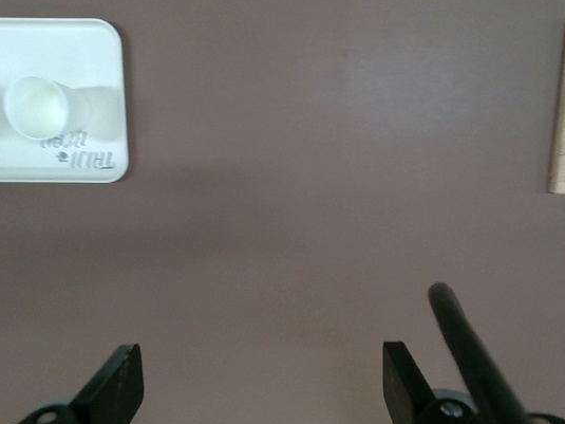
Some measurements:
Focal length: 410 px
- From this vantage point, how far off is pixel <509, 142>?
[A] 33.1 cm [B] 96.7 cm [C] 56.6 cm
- [C]
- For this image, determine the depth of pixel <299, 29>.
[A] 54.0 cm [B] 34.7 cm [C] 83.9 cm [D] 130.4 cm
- [A]
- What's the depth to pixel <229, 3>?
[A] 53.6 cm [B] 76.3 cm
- [A]
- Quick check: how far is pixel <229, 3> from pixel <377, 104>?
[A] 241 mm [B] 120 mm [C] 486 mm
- [A]
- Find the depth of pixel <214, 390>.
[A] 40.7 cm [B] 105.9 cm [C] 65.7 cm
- [C]
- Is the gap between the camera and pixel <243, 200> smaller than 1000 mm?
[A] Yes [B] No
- [A]
